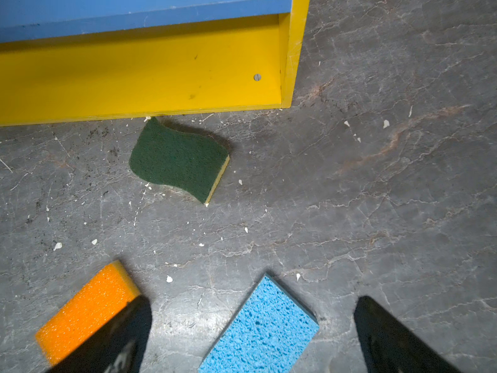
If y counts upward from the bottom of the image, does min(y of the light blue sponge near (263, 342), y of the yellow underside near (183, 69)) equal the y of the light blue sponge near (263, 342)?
yes
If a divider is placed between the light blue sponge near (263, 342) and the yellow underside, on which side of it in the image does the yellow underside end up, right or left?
left
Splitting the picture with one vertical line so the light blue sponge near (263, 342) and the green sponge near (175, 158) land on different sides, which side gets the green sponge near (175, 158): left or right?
left
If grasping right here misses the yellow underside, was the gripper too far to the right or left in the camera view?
right
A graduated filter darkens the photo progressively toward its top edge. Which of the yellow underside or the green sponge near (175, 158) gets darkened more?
the yellow underside
